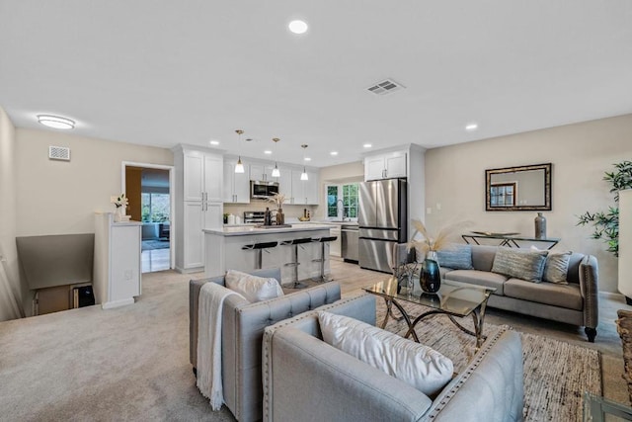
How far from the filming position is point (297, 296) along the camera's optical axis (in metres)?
1.73

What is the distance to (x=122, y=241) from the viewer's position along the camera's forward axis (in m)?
3.67

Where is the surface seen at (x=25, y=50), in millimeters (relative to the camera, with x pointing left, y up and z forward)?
(2318, 1275, 2203)

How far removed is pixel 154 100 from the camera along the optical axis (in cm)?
319

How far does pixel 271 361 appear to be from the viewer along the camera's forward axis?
1.31m

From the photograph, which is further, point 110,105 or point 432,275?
point 110,105

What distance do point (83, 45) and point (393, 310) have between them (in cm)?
392

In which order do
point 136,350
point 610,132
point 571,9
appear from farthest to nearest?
point 610,132
point 136,350
point 571,9

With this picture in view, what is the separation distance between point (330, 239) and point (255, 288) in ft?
10.5

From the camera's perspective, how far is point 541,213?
4.35 m

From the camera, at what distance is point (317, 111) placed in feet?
11.6

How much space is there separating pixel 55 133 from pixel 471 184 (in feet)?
23.6

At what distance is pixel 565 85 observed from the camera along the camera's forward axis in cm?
284

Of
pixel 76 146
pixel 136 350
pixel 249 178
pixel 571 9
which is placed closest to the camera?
pixel 571 9

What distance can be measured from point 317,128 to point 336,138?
67cm

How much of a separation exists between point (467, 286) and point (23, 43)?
4.35 m

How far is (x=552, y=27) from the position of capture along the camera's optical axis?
1.94 meters

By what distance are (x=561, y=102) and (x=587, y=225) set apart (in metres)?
1.93

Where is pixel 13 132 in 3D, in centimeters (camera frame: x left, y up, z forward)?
(447, 115, 408)

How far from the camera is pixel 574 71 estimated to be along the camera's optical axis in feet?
8.38

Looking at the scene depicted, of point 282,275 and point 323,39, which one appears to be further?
point 282,275

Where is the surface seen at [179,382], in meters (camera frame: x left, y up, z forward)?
(1.00, -1.25, 2.01)
